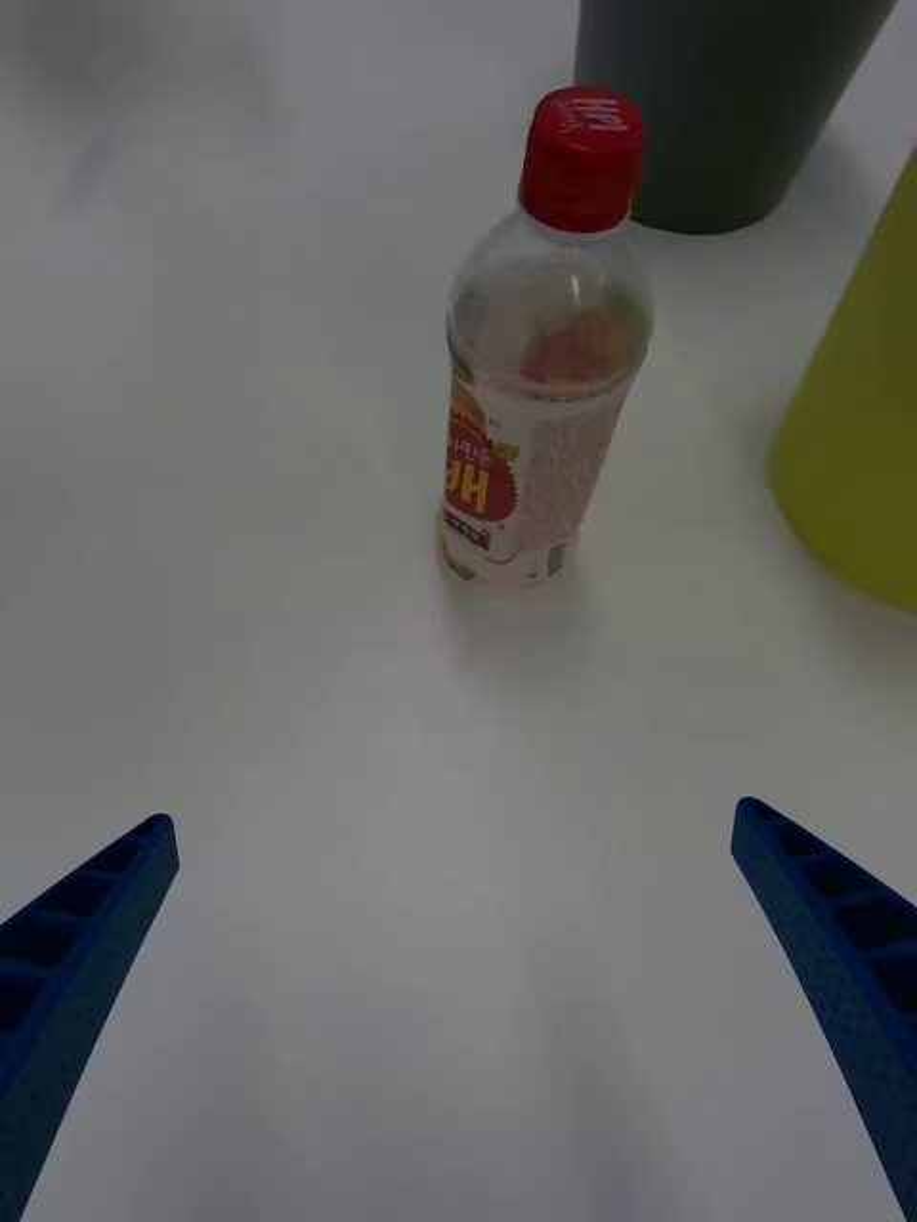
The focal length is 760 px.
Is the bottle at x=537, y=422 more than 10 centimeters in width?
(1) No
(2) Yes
1
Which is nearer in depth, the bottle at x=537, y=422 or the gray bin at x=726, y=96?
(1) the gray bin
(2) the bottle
2
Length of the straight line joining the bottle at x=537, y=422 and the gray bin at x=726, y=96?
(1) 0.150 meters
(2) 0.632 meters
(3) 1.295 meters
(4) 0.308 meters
4
